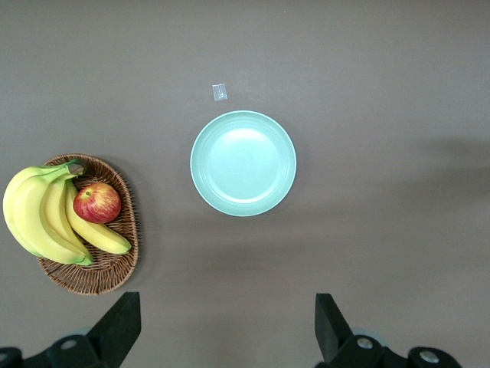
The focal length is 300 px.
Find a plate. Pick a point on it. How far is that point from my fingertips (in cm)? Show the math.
Where the fingertips would meet: at (228, 299), depth ≈ 16.4 cm
Plate: at (242, 155), depth ≈ 57.0 cm
Forward = object depth - fingertip depth = 57.0 - 16.4 = 40.6 cm
Right of the fingertips ≈ 0.1 cm
Down from the fingertips ≈ -12.4 cm
Total distance = √(forward² + right² + down²) = √(40.6² + 0.1² + (-12.4)²) = 42.5 cm
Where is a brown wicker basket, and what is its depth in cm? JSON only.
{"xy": [111, 270], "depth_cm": 59.7}
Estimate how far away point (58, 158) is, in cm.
54.5
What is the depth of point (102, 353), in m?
0.112
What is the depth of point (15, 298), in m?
0.620
